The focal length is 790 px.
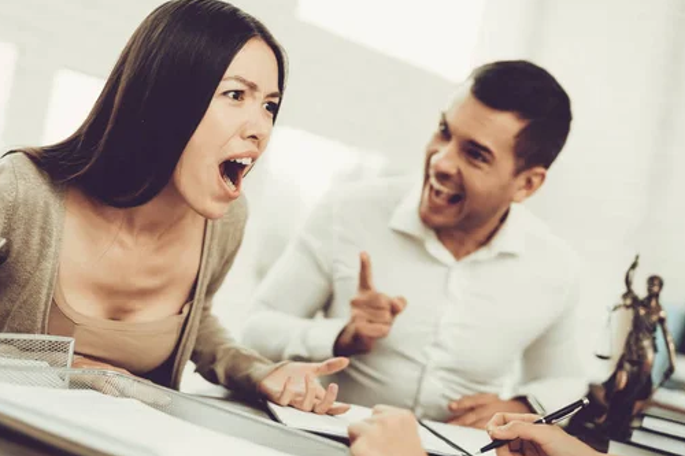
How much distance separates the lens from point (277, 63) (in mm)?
1240

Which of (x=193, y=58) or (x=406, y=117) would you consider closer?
(x=193, y=58)

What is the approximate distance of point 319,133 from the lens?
2395mm

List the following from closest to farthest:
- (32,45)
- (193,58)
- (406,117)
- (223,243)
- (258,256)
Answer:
(193,58)
(223,243)
(32,45)
(258,256)
(406,117)

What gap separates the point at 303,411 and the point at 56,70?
114cm

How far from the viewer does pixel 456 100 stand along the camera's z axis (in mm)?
1813

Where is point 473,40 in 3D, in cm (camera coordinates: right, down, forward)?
(50, -72, 302)

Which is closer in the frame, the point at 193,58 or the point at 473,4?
the point at 193,58

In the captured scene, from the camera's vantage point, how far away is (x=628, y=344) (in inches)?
62.5

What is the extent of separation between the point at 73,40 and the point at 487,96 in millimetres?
970

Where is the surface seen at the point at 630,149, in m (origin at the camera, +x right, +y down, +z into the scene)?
(1.12, -0.30, 3.04)

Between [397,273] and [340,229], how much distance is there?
178 millimetres

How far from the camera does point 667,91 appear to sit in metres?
3.05

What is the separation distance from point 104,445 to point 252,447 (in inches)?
6.0

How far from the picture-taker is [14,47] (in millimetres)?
1775

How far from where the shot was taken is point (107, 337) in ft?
3.84

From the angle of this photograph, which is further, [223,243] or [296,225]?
[296,225]

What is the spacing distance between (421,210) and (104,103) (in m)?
0.87

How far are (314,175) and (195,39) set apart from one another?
4.27ft

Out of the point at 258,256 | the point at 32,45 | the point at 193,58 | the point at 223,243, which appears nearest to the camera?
the point at 193,58

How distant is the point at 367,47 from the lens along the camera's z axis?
2.53 m

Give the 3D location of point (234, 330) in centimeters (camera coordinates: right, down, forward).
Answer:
(-31, 29, 226)

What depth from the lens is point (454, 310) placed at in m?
1.84
